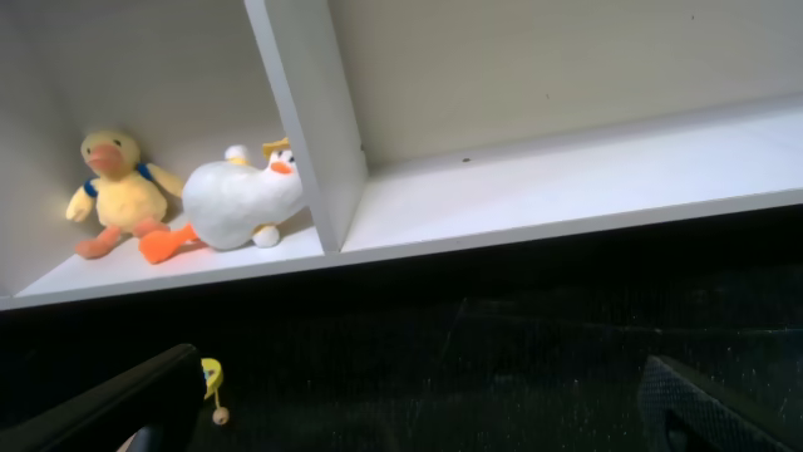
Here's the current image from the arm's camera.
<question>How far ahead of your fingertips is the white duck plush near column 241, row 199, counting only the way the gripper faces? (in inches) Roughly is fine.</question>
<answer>9</answer>
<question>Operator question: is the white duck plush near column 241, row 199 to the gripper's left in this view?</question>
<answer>Yep.</answer>
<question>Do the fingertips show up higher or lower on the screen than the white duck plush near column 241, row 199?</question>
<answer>Lower.</answer>
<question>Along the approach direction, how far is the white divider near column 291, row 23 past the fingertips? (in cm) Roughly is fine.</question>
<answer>26</answer>
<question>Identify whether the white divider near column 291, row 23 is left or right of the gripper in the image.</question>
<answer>left</answer>
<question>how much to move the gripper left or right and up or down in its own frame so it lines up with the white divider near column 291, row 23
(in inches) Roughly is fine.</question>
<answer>left 3 and up 3</answer>
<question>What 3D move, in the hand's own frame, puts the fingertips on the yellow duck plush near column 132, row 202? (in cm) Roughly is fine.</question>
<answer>left 29, down 10 and forward 32</answer>
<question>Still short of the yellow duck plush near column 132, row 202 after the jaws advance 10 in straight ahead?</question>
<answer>Yep.</answer>
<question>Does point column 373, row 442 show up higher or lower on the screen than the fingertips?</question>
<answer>Lower.</answer>
